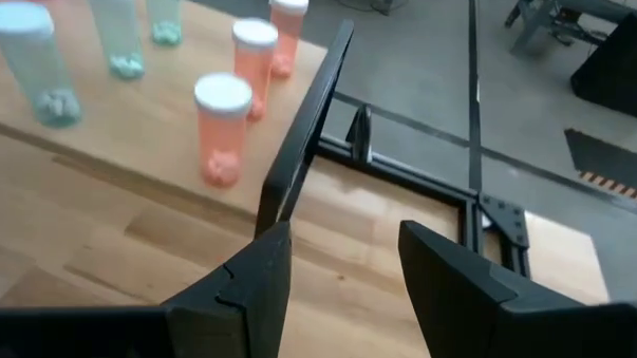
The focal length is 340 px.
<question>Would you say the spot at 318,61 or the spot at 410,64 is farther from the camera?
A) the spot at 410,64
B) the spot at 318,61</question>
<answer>A)</answer>
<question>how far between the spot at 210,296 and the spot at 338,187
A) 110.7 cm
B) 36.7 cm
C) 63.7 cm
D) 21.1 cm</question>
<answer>B)</answer>
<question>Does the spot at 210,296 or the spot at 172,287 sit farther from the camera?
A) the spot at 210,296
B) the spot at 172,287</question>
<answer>B)</answer>
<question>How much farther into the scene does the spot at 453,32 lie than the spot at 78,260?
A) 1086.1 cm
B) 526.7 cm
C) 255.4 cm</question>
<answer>C)</answer>
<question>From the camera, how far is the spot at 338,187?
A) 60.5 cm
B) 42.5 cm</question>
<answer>B)</answer>
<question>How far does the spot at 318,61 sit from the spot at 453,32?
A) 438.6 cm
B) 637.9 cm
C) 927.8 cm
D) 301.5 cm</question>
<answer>D)</answer>
